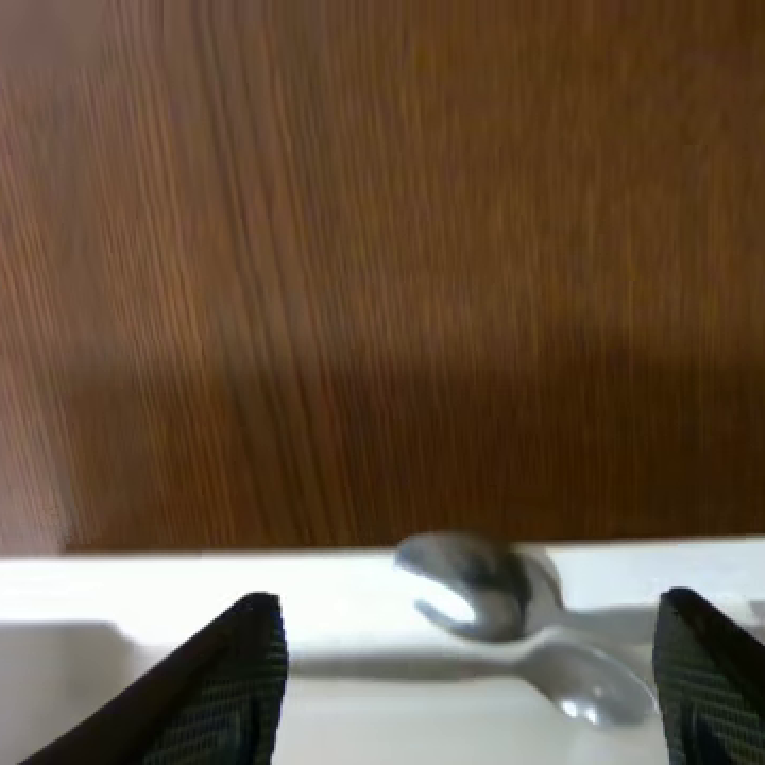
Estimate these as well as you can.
Measure how far the spoon at <457, 585> is from the gripper's fingertips. Use mm. Answer: approx. 80 mm
